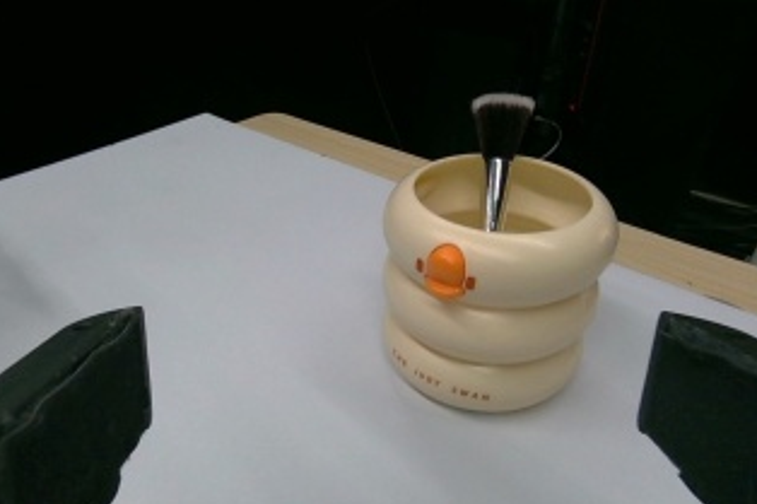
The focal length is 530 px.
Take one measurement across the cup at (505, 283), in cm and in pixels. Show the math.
Physical span ≈ 9.2 cm
Edges: (384, 283), (596, 283)
Apparent span = 596 - 384 = 212 px
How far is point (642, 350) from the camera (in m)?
0.285
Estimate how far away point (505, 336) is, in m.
0.220
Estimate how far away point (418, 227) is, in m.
0.218
